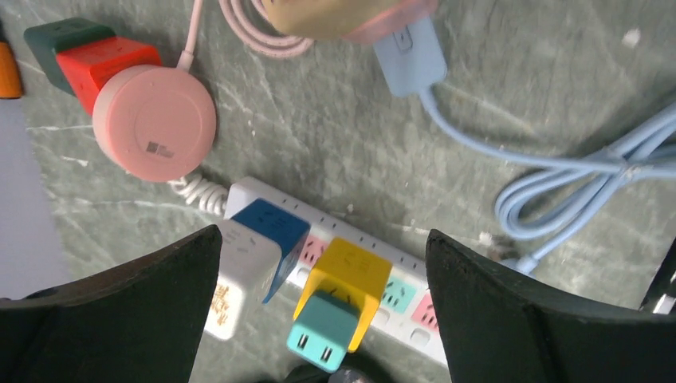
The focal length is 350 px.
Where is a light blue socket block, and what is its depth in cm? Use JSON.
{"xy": [324, 325], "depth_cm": 23.6}
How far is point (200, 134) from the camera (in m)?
0.332
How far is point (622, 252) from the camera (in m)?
0.273
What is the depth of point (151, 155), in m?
0.298
